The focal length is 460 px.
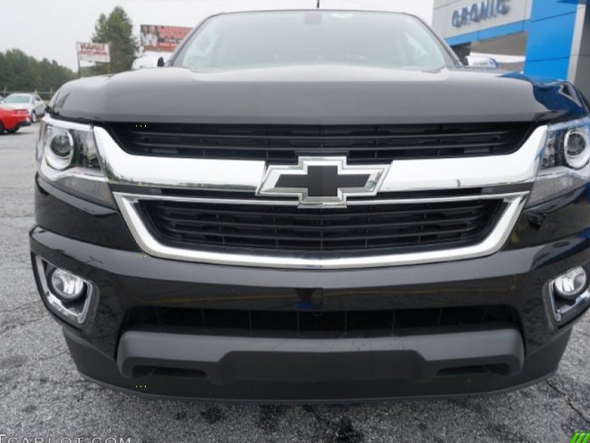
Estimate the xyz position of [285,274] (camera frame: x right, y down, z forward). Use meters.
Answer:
(-0.03, 0.16, 1.40)

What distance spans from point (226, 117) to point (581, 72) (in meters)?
11.2

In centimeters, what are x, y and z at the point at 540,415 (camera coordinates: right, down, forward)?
(103, 81, 191)

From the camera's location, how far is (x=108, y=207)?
1.45 metres

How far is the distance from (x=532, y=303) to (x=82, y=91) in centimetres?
163

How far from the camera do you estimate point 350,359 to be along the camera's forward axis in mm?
1422

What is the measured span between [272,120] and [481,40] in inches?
749

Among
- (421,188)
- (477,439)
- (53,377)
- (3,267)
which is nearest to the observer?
(421,188)

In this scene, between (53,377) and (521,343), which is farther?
(53,377)

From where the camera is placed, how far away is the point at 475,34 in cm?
1749

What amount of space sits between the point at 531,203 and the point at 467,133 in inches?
12.0

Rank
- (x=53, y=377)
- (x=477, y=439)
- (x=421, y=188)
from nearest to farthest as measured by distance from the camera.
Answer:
(x=421, y=188)
(x=477, y=439)
(x=53, y=377)

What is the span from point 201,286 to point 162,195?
0.98 feet

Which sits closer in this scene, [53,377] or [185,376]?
[185,376]

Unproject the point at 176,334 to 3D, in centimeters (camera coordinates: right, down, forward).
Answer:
(-37, 35, 145)

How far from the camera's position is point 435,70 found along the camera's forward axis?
1.82 meters

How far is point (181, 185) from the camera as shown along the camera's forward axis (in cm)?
139

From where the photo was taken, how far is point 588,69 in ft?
32.7

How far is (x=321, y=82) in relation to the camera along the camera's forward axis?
1.42 m

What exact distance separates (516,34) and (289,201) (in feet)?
58.0

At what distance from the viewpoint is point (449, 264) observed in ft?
4.64

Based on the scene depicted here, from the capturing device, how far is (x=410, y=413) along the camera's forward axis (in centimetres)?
192

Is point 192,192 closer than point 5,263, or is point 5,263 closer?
point 192,192
